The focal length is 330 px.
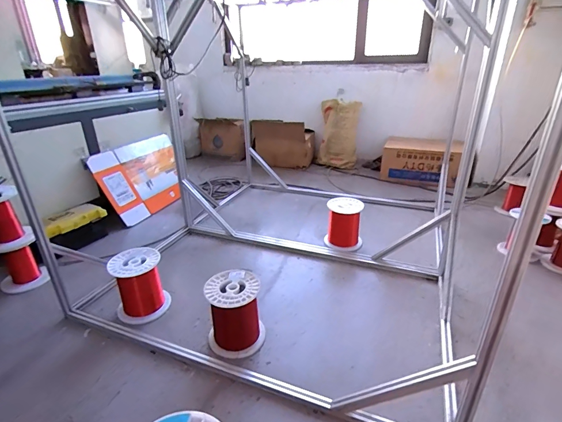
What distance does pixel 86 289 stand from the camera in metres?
1.43

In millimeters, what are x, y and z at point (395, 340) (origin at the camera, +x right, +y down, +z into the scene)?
(430, 486, 1228)

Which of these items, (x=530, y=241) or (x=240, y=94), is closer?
(x=530, y=241)

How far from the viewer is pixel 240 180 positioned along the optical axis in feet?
8.70

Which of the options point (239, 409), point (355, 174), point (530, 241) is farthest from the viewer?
point (355, 174)

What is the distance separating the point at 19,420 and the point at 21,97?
1.67 m

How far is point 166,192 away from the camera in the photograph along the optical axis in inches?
90.27

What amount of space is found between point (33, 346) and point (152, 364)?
0.47 metres

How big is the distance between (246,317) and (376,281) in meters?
0.69

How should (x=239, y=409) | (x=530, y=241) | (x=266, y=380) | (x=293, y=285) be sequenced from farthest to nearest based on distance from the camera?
(x=293, y=285)
(x=266, y=380)
(x=239, y=409)
(x=530, y=241)

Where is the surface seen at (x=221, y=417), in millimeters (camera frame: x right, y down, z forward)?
(-171, 591, 938)

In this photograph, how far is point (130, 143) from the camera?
2.16m

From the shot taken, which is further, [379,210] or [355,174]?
[355,174]

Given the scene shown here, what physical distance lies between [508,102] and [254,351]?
2188 mm

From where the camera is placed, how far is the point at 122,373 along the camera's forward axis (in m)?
1.10

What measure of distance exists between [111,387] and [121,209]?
3.995ft

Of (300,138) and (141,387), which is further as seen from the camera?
(300,138)

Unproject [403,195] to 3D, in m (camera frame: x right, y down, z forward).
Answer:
(0.974, -0.125, 2.587)

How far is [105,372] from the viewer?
3.618 ft

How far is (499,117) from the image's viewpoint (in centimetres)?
217.2

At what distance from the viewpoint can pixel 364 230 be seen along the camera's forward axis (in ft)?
6.28

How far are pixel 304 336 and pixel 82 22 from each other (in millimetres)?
2347

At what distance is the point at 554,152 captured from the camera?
0.52 meters
